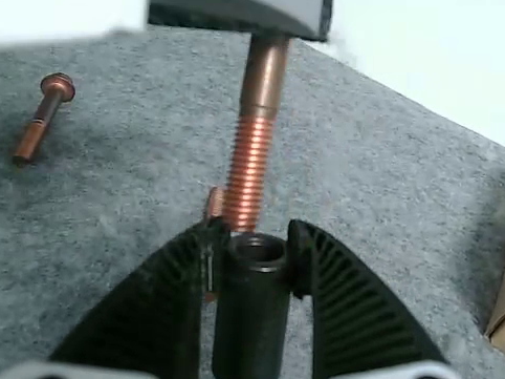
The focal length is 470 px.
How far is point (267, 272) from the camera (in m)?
0.10
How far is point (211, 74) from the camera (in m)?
0.39
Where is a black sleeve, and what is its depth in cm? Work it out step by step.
Position in the image: (250, 308)
Edges: (216, 309), (287, 316)
Size in pixels = sqrt((287 - 216)^2 + (316 - 309)^2) = 71 px
True size ≈ 1.7 cm
Depth = focal length * true size / size in pixels = 470 * 1.7 / 71 = 11.3 cm
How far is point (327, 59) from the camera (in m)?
0.47
